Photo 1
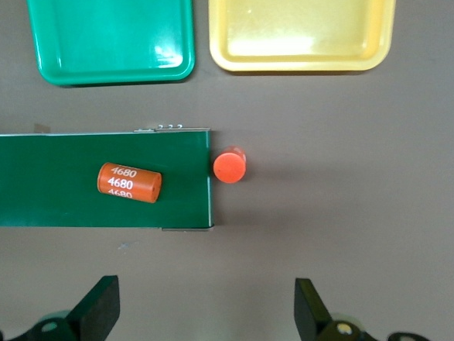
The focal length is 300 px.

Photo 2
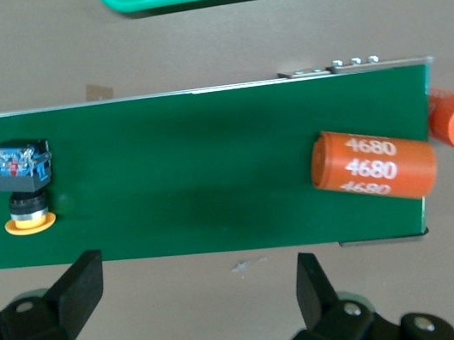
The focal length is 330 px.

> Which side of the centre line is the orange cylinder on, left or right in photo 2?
Right
